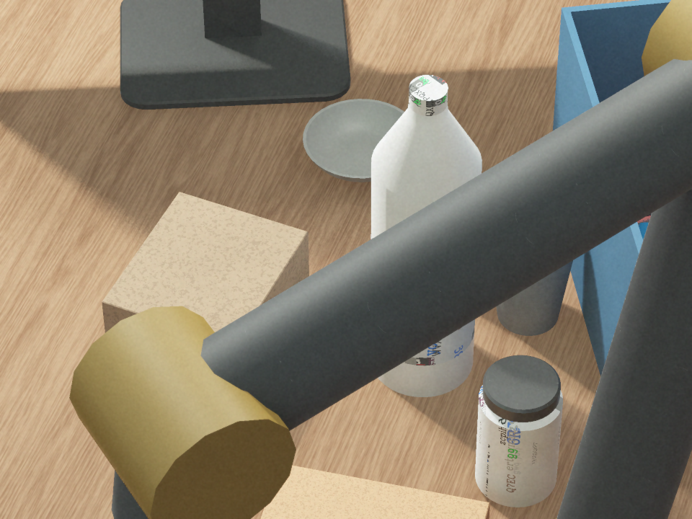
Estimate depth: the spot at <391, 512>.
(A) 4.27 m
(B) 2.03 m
B
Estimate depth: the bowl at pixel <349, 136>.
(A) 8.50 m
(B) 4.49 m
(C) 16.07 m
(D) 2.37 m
D
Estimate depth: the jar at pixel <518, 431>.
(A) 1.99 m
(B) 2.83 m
A
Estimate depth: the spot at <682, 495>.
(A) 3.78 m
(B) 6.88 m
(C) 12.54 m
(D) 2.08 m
D
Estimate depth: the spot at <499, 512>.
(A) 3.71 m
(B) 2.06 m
B
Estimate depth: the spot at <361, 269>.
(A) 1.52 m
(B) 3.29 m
A
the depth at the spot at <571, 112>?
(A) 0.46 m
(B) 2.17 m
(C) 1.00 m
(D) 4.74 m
B
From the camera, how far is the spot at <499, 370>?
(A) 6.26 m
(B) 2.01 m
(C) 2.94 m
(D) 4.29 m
B
